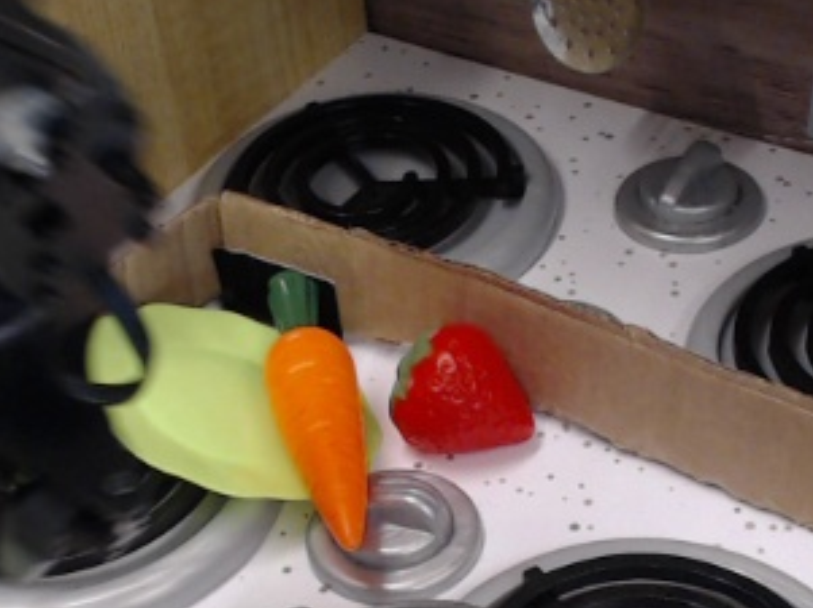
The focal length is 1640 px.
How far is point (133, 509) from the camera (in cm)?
35.7
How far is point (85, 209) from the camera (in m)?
0.29
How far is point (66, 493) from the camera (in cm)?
36.5
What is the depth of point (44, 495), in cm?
36.7
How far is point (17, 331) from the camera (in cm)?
31.8
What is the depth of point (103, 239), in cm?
30.8
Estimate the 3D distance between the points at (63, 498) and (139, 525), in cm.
1.9
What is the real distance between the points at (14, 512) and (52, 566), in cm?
2.4
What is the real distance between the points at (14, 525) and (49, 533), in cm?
1.3
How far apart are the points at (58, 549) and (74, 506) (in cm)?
1.3
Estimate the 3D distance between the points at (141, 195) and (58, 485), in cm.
8.5
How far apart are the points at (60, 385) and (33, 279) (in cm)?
6.5
